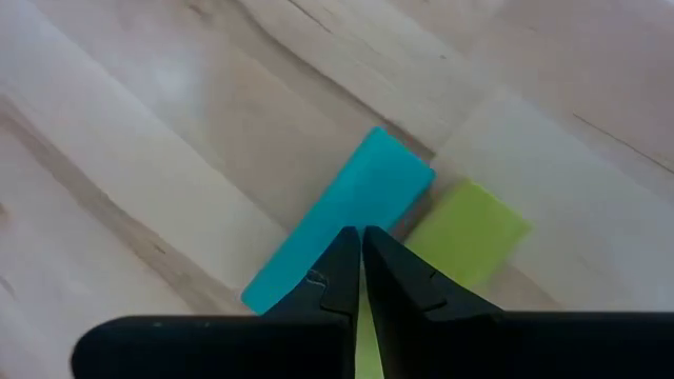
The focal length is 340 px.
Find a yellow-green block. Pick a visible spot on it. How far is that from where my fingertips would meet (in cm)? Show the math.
Where the fingertips would meet: pixel (368, 245), depth ≈ 10.9 cm
Yellow-green block: pixel (464, 238), depth ≈ 10.2 cm
Forward = object depth − fingertip depth = 10.2 − 10.9 = -0.7 cm
Right of the fingertips ≈ 2.8 cm
Down from the fingertips ≈ -0.3 cm
Total distance = √(forward² + right² + down²) = √((-0.7)² + 2.8² + (-0.3)²) = 2.9 cm
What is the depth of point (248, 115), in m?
0.132
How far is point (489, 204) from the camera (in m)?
0.101
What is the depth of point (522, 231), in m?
0.100
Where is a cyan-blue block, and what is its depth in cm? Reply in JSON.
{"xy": [384, 177], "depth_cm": 11.0}
